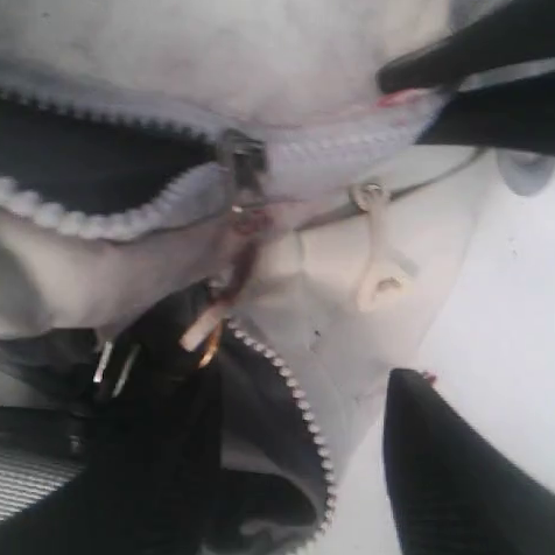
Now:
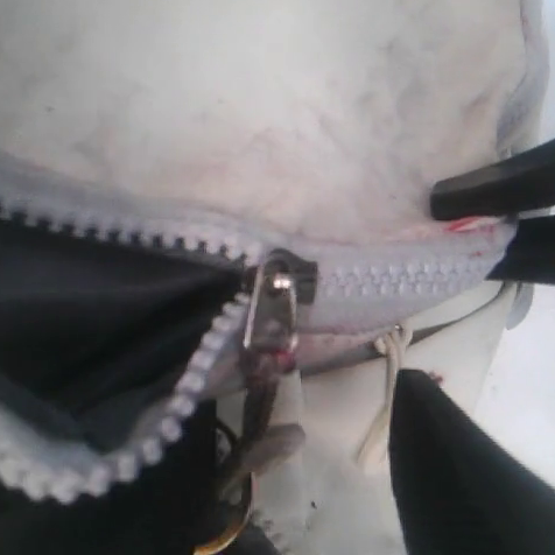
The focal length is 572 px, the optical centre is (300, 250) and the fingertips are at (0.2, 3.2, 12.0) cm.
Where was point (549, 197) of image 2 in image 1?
[467, 67]
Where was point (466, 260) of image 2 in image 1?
[391, 129]
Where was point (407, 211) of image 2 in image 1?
[360, 88]
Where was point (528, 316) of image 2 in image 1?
[553, 181]
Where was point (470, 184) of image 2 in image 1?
[406, 61]
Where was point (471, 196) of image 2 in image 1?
[405, 72]
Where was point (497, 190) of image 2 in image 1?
[425, 65]
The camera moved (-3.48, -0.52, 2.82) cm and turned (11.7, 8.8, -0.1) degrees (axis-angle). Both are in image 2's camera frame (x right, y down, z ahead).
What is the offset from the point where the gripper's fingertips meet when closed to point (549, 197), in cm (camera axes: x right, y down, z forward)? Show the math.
Same point in image 1: (467, 67)
Lens distortion: small
With the camera's turn undone = (467, 67) rotated by (-11.7, -8.8, 0.1) degrees = (370, 193)
Disparity in x = 370 − 549 = -179 px
Pixels from centre = 370 − 300 = 70 px
Depth = (focal length × move right − pixels from centre × move ahead) ÷ disparity = (572 × (-3.48) − 70 × 2.82) ÷ (-179) = (-1990.56 − 197.4) ÷ (-179) = -2187.96 ÷ (-179) = 12.2 cm
Right of the camera = (x − centre x) × depth ÷ focal length = (549 − 300) × 12.2 ÷ 572 = 5.3 cm
Down from the camera = (y − centre y) × depth ÷ focal length = (197 − 250) × 12.2 ÷ 572 = -1.1 cm
From the fingertips = (right, down, depth) − fingertips = (5.3, -1.1, 12.2) − (0.2, 3.2, 12.0) = (5.1, -4.3, 0.2) cm
Is that point where the fingertips would close? no
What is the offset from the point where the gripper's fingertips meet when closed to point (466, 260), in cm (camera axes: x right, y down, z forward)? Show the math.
Same point in image 1: (391, 129)
Lens distortion: small
With the camera's turn undone = (391, 129) rotated by (-11.7, -8.8, 0.1) degrees = (301, 249)
Disparity in x = 301 − 466 = -165 px
Pixels from centre = 301 − 300 = 1 px
Depth = (focal length × move right − pixels from centre × move ahead) ÷ disparity = (572 × (-3.48) − 1 × 2.82) ÷ (-165) = (-1990.56 − 2.82) ÷ (-165) = -1993.38 ÷ (-165) = 12.1 cm
Right of the camera = (x − centre x) × depth ÷ focal length = (466 − 300) × 12.1 ÷ 572 = 3.5 cm
Down from the camera = (y − centre y) × depth ÷ focal length = (260 − 250) × 12.1 ÷ 572 = 0.2 cm
From the fingertips = (right, down, depth) − fingertips = (3.5, 0.2, 12.1) − (0.2, 3.2, 12.0) = (3.3, -3.0, 0.1) cm
Is that point where the fingertips would close? no
